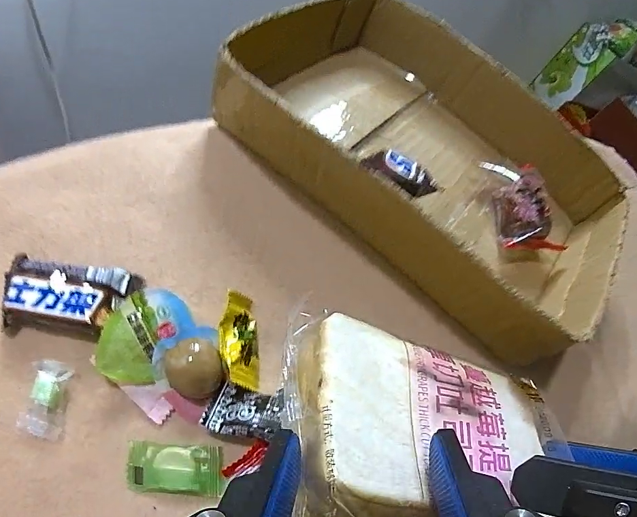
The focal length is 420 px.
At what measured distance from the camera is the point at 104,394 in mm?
177

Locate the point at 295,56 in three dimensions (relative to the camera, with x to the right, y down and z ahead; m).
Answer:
(-0.020, -0.150, 0.283)

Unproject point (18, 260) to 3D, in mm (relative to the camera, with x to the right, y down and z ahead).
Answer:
(-160, -7, 182)

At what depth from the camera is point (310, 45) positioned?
11.37 inches

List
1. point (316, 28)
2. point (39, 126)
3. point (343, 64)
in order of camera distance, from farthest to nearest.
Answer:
point (39, 126)
point (343, 64)
point (316, 28)

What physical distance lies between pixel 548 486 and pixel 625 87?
96.3 centimetres

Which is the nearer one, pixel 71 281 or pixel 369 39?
pixel 71 281

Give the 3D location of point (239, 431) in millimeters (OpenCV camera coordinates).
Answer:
(-37, 75, 173)

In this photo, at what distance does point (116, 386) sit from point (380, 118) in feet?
0.79

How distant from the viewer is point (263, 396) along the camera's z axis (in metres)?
0.19

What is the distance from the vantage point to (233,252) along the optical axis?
226mm

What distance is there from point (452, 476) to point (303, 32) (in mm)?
286

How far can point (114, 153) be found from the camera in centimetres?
23.7

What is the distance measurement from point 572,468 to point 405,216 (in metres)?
0.13

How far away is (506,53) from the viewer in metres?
0.74

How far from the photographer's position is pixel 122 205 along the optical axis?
223mm

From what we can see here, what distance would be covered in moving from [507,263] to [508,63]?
0.73 metres

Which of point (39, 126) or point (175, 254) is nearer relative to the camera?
point (175, 254)

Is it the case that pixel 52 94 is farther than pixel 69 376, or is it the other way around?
pixel 52 94

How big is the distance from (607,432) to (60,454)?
1.130 feet

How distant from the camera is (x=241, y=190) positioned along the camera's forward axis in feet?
0.80

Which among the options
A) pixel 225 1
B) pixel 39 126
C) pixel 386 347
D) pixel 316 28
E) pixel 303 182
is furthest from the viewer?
pixel 39 126

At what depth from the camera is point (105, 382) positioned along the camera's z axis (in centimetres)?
18.0
